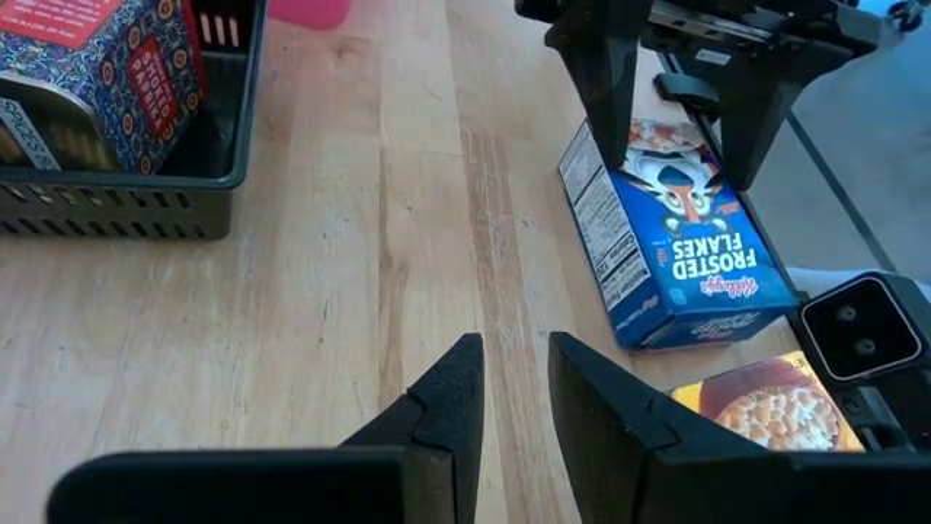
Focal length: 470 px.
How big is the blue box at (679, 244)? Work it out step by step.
Actual size ≈ 12.5 cm
Edge pixels: (636, 119), (715, 344)
Size in the image = sqrt((715 - 636)^2 + (344 - 119)^2) = 238 px
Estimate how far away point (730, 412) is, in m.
0.174
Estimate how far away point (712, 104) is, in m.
0.365
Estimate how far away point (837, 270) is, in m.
1.634
